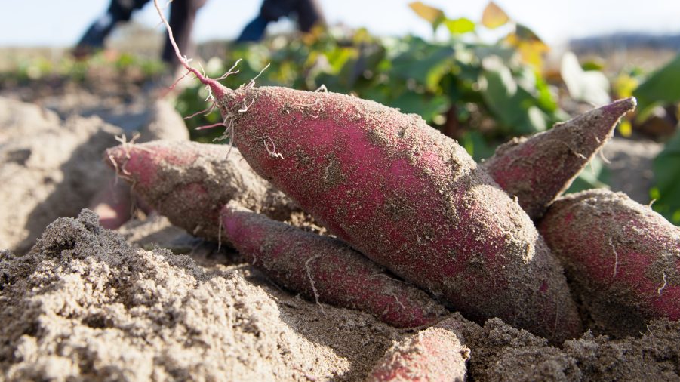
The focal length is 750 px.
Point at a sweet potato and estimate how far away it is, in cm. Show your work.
Pixel: (402, 201)
Edge pixels: (203, 81), (578, 318)
Span in the image = sqrt((578 - 203)^2 + (318 - 81)^2) = 444 px
True span ≈ 19.0 cm
Depth = focal length * true span / span in the image = 750 * 19.0 / 444 = 32.1 cm
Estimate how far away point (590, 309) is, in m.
0.335
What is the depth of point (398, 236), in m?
0.319
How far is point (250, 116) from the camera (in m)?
0.331
